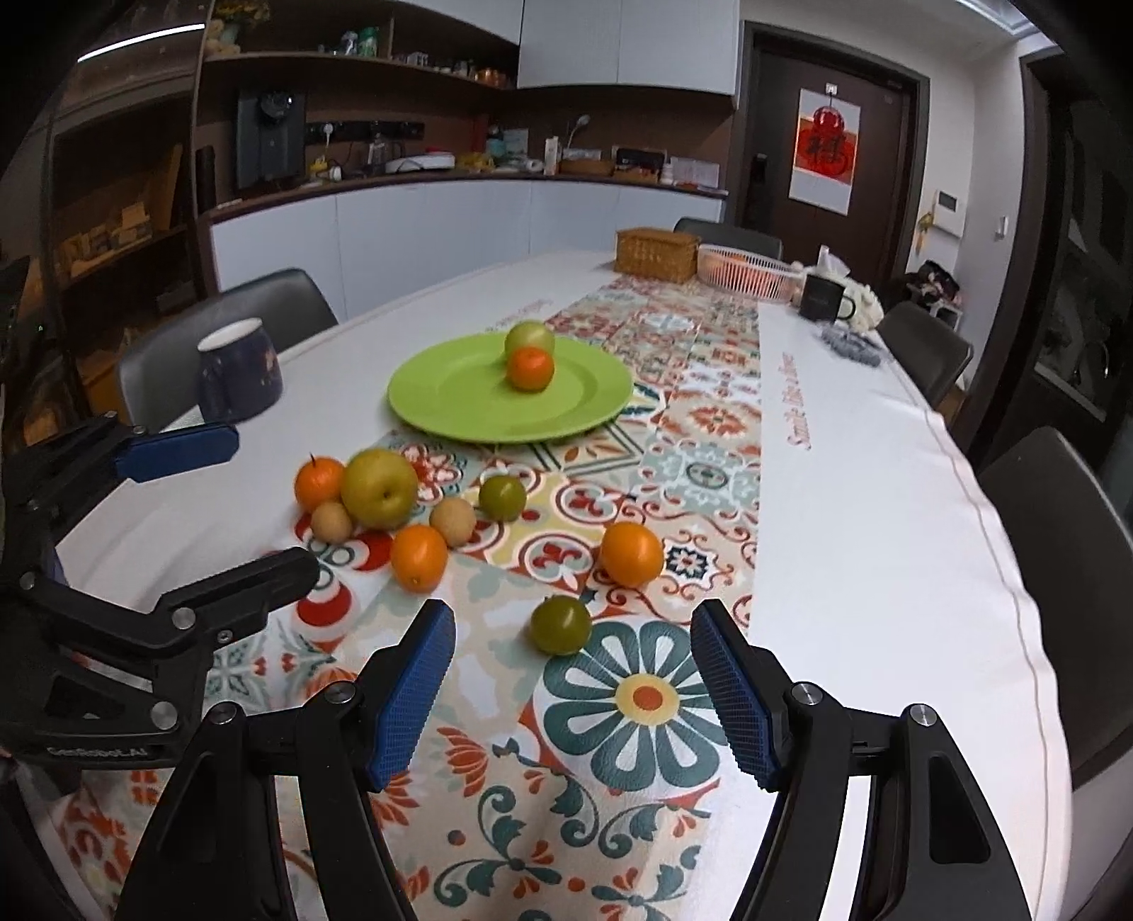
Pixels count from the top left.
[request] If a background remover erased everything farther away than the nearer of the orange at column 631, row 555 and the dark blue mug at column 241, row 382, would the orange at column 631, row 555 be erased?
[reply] no
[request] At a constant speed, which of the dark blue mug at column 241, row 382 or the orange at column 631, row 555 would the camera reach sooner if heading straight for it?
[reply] the orange
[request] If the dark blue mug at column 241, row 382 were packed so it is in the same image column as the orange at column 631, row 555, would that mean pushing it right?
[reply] yes
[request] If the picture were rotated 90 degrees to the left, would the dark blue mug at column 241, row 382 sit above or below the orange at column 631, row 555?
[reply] below
